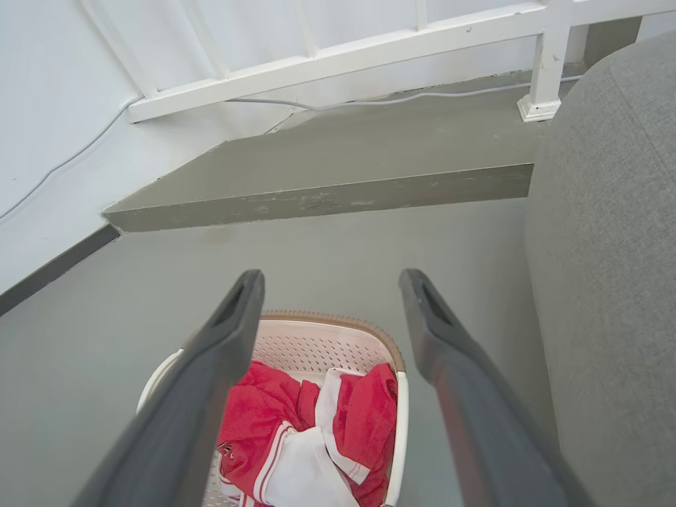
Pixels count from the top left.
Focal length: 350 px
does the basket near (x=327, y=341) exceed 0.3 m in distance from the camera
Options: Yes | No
Yes
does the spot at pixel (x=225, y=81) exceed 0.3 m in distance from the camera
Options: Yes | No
Yes
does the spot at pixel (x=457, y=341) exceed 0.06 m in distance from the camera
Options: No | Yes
Yes
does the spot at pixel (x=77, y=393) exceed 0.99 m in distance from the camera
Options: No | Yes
No
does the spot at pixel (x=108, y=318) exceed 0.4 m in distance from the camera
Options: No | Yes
Yes
